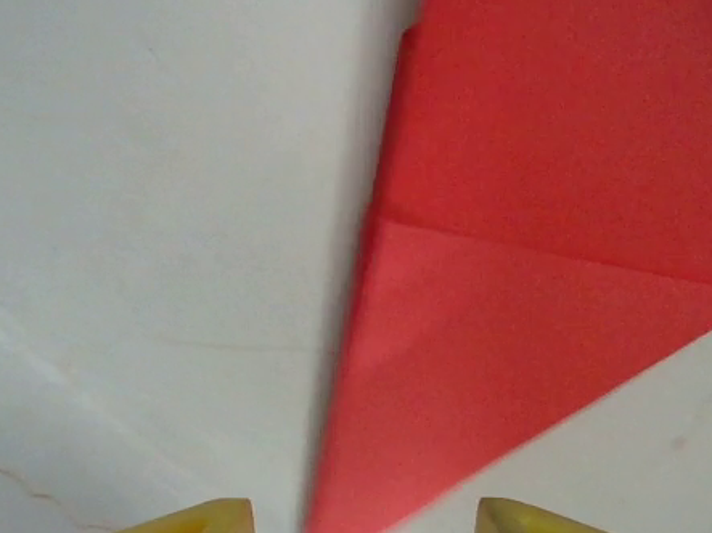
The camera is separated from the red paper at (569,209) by 16 cm.
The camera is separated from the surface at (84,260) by 15 cm.
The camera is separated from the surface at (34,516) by 15 cm.
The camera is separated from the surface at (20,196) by 14 cm.
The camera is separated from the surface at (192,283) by 15 cm.
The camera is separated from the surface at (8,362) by 15 cm.
